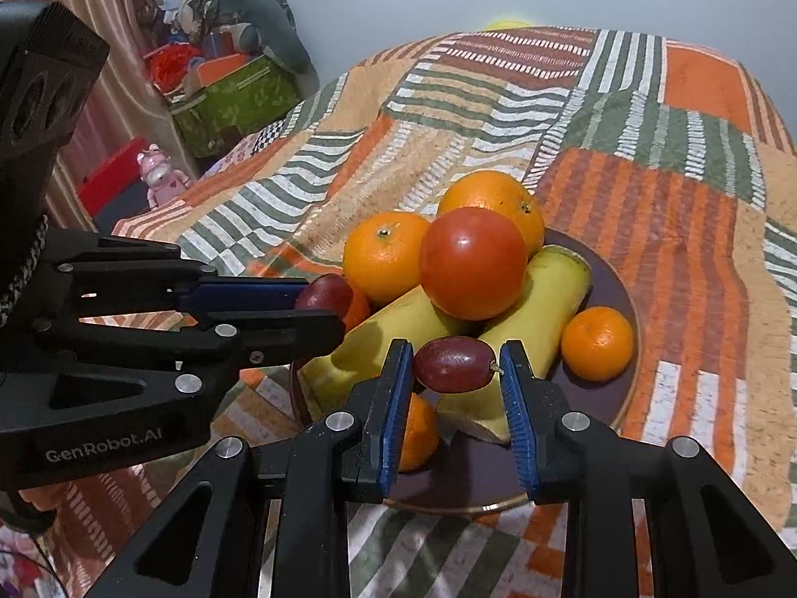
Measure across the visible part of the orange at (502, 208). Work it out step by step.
Actual span: about 6.0 cm
Endpoints: (451, 185), (544, 228)
Apparent span = sqrt((544 - 451)^2 + (228 - 185)^2) = 102 px
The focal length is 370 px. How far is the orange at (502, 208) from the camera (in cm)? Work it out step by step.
Depth = focal length * actual span / apparent span = 370 * 6.0 / 102 = 21.8 cm
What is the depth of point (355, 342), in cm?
16.8
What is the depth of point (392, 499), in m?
0.132
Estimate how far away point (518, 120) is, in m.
0.363
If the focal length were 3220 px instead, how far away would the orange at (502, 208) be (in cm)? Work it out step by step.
Depth = focal length * actual span / apparent span = 3220 * 6.0 / 102 = 189.4 cm
